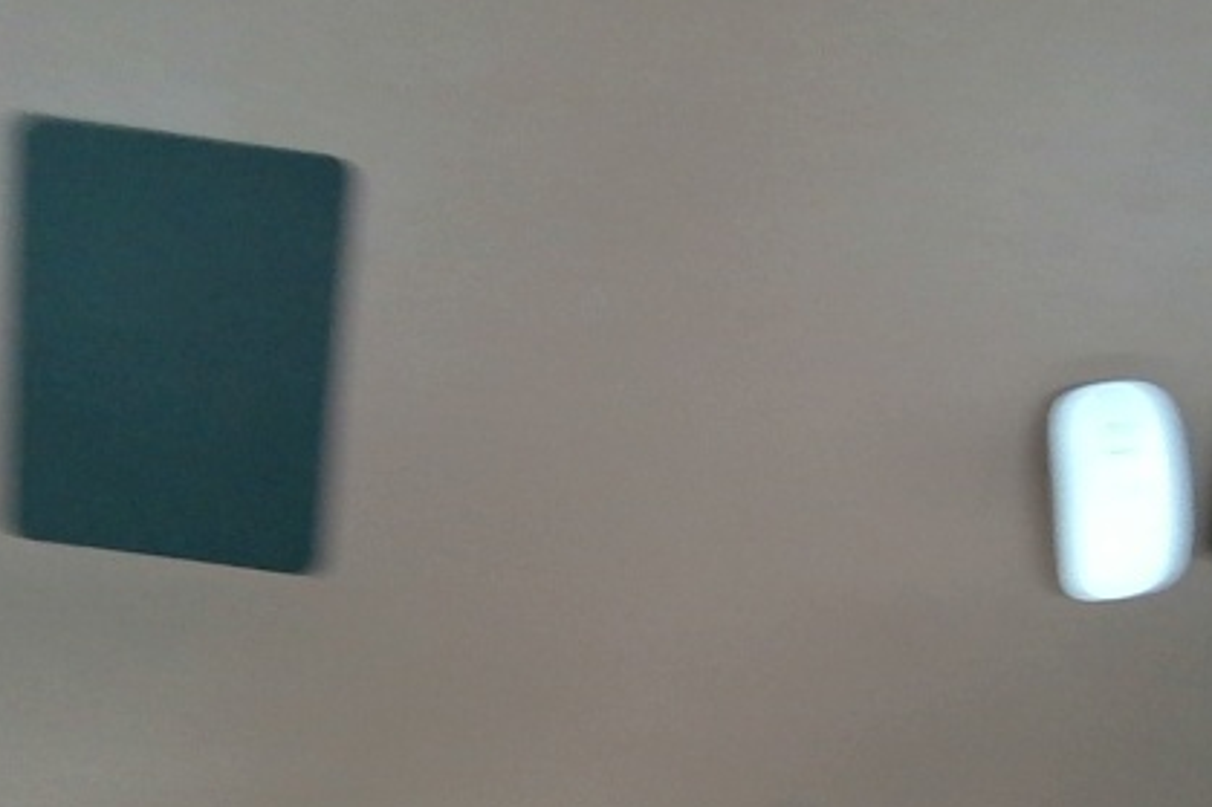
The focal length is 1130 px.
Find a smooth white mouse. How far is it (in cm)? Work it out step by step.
Position in the image: (1117, 435)
Endpoints: (1115, 383), (1128, 597)
Apparent size = sqrt((1128 - 1115)^2 + (597 - 383)^2) = 214 px
True size ≈ 10.9 cm
Distance = focal length * true size / apparent size = 1130 * 10.9 / 214 = 57.6 cm
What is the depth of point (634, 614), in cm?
58.8
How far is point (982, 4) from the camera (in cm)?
53.3
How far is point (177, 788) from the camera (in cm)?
59.9
